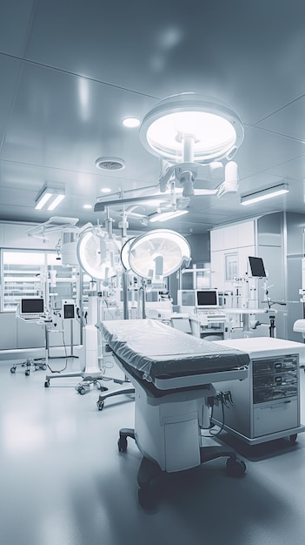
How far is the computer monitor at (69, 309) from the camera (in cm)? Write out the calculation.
Edges: (69, 300), (69, 319)
Actual size ≈ 29.9 cm
Size in the image = 319 - 300 = 19 px
Focal length ≈ 360 px
Distance = focal length · actual size / size in the image = 360 · 29.9 / 19 = 566.5 cm
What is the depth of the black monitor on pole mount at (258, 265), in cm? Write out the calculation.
Edges: (255, 256), (259, 278)
Actual size ≈ 33.9 cm
Size in the image = √((259 - 255)² + (278 - 256)²) = 22 px
Distance = focal length · actual size / size in the image = 360 · 33.9 / 22 = 554.7 cm
